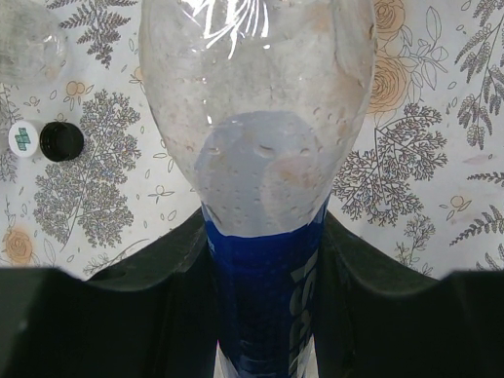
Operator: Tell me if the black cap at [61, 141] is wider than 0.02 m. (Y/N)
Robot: Y
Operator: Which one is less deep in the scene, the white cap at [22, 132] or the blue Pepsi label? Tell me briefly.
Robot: It's the blue Pepsi label.
